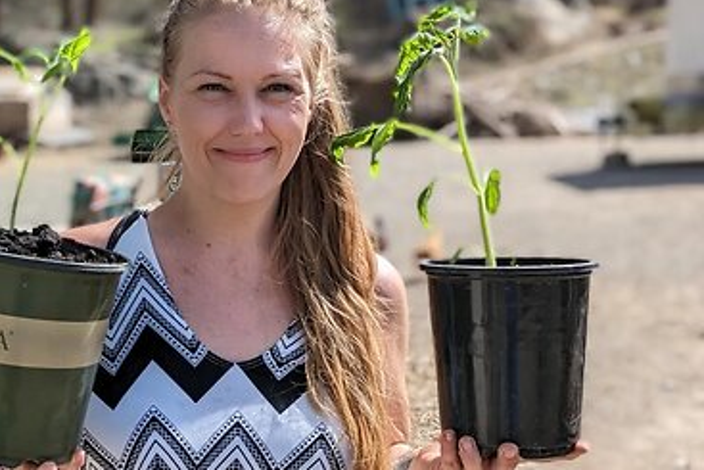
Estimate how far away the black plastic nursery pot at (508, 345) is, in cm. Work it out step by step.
Opposite edges: (526, 256), (526, 459)
Actual size ≈ 22.2 cm
Size in pixels = 459 - 256 = 203 px
Focal length ≈ 1330 px
Depth = focal length × actual size / size in pixels = 1330 × 22.2 / 203 = 145.4 cm
